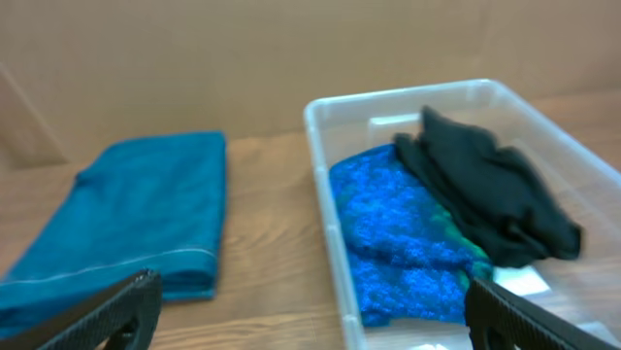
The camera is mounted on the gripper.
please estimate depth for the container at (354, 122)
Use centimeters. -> 45.3
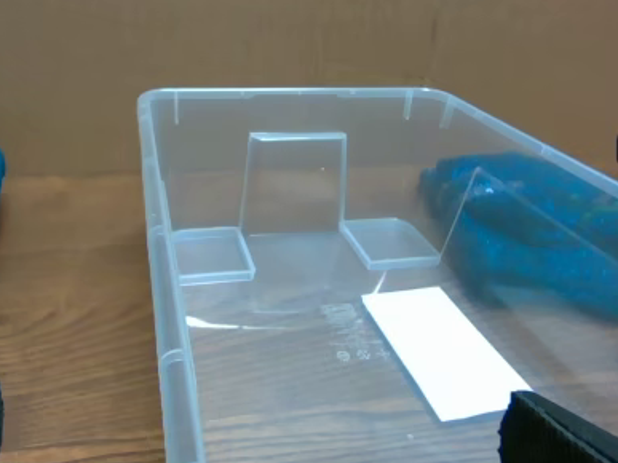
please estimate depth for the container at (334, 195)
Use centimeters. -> 48.6
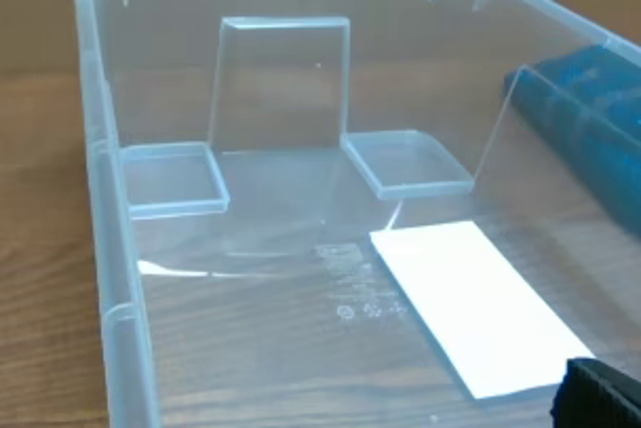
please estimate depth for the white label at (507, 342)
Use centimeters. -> 34.0
